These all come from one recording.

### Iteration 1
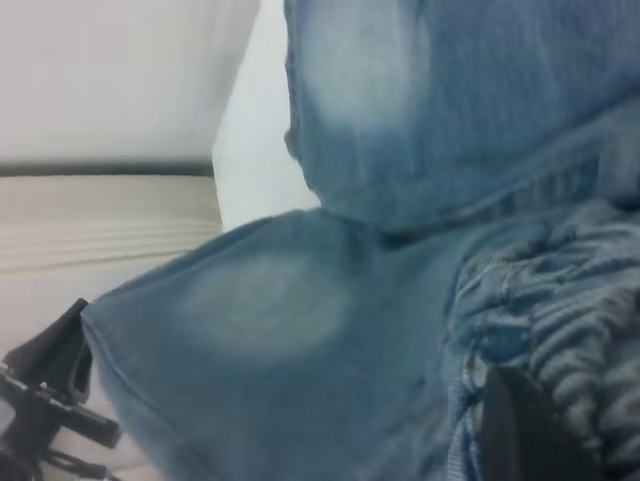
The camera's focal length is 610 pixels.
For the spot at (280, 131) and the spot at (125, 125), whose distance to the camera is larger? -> the spot at (125, 125)

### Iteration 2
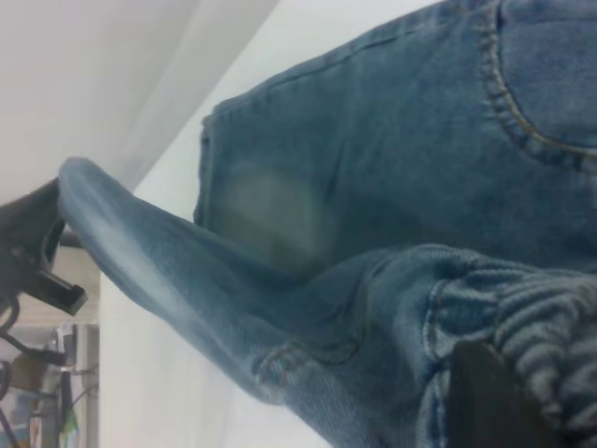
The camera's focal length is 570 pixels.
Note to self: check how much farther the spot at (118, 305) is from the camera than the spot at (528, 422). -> 79.5 centimeters
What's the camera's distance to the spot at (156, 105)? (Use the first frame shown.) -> 93.6 centimeters
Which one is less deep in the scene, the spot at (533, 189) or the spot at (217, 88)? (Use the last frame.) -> the spot at (533, 189)

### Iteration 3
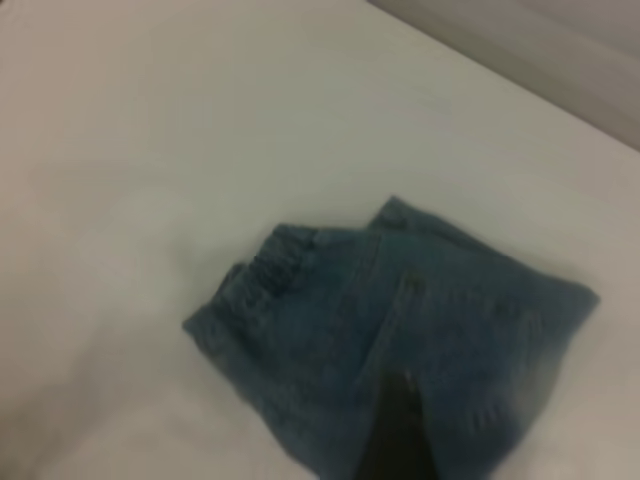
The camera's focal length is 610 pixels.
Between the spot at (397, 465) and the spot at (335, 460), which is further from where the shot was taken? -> the spot at (335, 460)
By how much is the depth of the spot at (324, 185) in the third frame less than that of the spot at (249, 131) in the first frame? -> 18.8 centimeters
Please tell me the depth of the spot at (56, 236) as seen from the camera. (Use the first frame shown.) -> 102.0 centimeters
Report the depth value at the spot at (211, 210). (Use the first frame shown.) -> 112.2 centimeters
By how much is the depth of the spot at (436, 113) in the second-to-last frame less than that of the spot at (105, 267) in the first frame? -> 79.0 centimeters
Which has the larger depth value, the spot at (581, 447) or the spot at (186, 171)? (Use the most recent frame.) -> the spot at (186, 171)
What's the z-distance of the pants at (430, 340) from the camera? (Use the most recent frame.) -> 51.2 centimeters
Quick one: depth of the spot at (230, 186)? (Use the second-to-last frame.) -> 46.7 centimeters
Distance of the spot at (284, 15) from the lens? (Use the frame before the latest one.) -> 46.7 centimeters
